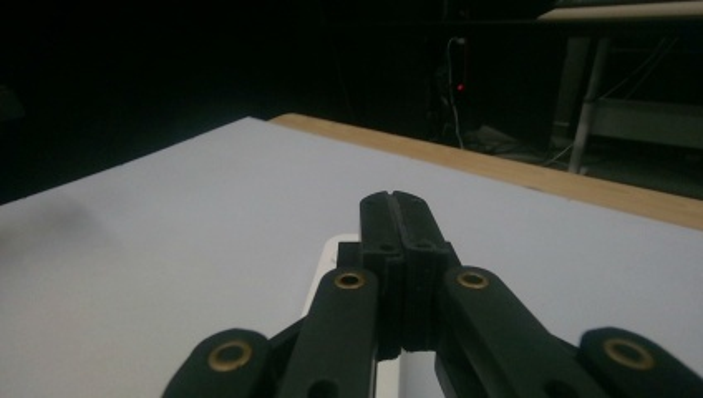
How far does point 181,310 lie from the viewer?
11.78 inches

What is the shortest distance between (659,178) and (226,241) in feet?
6.666

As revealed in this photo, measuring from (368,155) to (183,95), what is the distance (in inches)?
26.70

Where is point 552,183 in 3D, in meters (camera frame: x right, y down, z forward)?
(0.255, -0.021, 0.450)

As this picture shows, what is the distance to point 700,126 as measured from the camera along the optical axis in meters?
1.374

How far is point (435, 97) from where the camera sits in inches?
78.66

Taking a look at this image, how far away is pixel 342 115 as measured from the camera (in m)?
1.658

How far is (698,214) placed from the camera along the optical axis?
14.50 inches

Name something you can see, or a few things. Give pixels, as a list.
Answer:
- power strip [332, 249]

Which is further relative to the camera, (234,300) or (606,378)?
(234,300)

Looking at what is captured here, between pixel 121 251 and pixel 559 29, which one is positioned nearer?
pixel 121 251

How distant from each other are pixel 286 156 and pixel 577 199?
0.395 meters

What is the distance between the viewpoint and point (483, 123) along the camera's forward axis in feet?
7.001

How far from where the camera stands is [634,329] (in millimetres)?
253

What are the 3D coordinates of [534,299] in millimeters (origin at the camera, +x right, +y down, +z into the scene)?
(146, 78, 283)

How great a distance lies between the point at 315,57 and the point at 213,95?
0.585 m

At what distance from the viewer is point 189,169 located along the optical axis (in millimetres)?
539

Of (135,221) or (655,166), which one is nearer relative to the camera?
(135,221)
